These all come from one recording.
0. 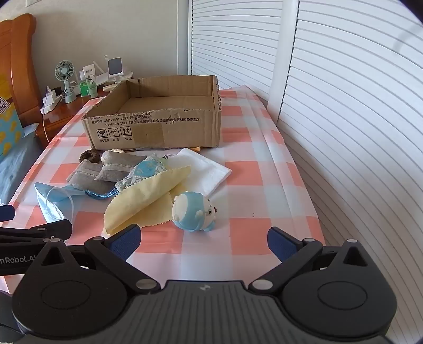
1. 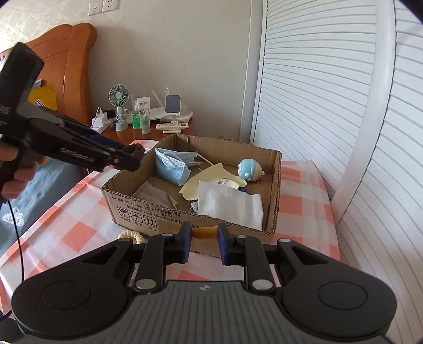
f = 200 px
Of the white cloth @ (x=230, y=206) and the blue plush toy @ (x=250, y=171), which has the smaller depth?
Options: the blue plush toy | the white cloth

the white cloth

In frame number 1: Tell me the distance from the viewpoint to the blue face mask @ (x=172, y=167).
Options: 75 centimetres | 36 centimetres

36 centimetres

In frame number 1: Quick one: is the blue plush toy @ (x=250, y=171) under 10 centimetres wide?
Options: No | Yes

Yes

